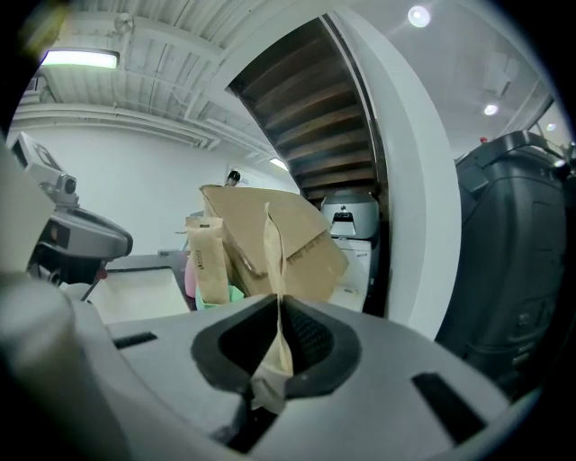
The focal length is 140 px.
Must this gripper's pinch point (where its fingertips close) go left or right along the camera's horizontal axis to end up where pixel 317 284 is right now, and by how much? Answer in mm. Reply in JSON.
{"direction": "right", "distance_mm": 109}

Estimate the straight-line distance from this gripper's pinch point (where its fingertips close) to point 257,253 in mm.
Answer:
172

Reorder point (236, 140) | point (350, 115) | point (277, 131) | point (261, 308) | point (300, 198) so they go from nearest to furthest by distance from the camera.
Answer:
point (261, 308) → point (300, 198) → point (350, 115) → point (277, 131) → point (236, 140)

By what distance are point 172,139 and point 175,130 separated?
305 mm

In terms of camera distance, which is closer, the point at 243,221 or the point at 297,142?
the point at 243,221

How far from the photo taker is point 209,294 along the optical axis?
0.162m

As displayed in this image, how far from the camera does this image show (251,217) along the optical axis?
1.104ft

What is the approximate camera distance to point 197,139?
185.7cm

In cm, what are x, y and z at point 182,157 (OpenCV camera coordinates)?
(-176.8, -128.5, 191.1)

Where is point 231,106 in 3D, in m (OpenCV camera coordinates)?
(-0.661, -1.609, 1.352)

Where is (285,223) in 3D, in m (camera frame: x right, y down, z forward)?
(0.010, -0.018, 0.414)

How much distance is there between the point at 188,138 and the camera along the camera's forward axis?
71.82 inches

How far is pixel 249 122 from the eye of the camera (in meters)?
1.731

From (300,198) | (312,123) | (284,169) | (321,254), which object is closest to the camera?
(321,254)

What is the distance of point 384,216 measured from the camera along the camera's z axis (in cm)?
165.3

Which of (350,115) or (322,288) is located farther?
(350,115)

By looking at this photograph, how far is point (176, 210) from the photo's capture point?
199.2cm

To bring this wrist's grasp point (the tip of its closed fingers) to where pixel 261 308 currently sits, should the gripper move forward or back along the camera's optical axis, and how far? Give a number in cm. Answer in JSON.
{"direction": "back", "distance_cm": 1.8}

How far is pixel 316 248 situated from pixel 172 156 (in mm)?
2755

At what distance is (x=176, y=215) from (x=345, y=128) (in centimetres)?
279.5

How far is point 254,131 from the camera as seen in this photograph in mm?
2145

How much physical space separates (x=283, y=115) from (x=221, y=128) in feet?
3.525

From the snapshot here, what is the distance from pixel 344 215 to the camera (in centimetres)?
105.9

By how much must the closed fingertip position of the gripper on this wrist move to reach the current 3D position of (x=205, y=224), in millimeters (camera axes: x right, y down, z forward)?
(-86, -59, 45)

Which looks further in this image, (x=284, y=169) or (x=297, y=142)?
(x=284, y=169)

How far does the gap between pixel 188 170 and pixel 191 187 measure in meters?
0.317

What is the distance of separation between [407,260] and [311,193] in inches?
81.86
